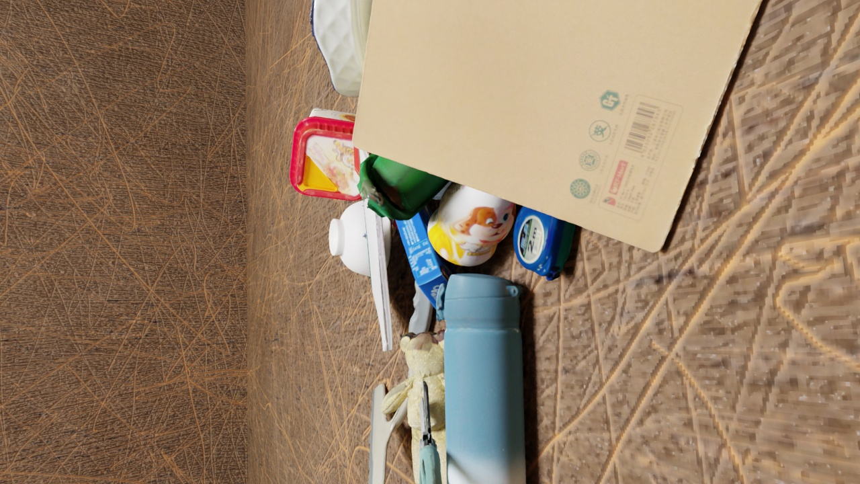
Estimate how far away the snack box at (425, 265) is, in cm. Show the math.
Edges: (396, 220), (435, 308)
Actual span ≈ 9.1 cm
Span in pixels = √((435 − 396)² + (308 − 220)²) = 96 px
Focal length ≈ 620 px
Distance = focal length × actual span ÷ span in pixels = 620 × 9.1 ÷ 96 = 58.8 cm
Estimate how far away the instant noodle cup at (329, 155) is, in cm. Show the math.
Edges: (324, 109), (324, 197)
Actual span ≈ 12.7 cm
Span in pixels = 197 − 109 = 88 px
Distance = focal length × actual span ÷ span in pixels = 620 × 12.7 ÷ 88 = 89.5 cm
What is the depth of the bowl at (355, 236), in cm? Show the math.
Edges: (360, 200), (360, 274)
Actual span ≈ 10.1 cm
Span in pixels = 274 − 200 = 74 px
Distance = focal length × actual span ÷ span in pixels = 620 × 10.1 ÷ 74 = 84.6 cm
